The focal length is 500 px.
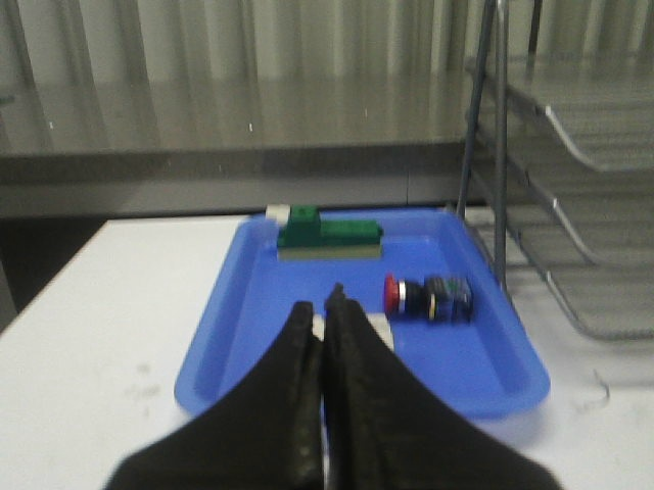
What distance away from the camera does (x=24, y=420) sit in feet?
1.204

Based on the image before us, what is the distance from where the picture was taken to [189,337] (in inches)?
17.68

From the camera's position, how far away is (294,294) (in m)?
0.504

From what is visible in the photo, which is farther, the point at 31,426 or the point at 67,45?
the point at 67,45

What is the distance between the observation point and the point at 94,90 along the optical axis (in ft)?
3.727

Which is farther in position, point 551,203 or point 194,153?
point 194,153

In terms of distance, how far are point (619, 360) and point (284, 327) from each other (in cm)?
38.8

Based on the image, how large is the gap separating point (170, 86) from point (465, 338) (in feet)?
3.112

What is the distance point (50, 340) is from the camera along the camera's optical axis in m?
0.452

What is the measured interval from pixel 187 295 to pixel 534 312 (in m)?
0.339

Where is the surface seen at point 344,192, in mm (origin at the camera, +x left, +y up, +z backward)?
(-24, 42, -693)

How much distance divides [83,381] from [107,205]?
0.350 m

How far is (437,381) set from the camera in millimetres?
383

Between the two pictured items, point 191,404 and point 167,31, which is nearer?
point 191,404

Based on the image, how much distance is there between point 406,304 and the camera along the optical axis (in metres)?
0.445

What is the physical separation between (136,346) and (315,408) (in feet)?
1.323

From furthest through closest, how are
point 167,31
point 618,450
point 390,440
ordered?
1. point 167,31
2. point 618,450
3. point 390,440

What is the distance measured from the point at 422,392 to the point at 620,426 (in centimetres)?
34.0

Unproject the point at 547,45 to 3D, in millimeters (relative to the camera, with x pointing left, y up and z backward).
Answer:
(-550, 444, -1267)

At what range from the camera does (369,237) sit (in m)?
0.559

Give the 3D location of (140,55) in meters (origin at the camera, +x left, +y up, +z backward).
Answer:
(0.455, 0.405, -1.226)

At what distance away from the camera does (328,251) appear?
1.852 ft

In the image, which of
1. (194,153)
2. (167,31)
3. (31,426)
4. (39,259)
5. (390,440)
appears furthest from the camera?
(167,31)
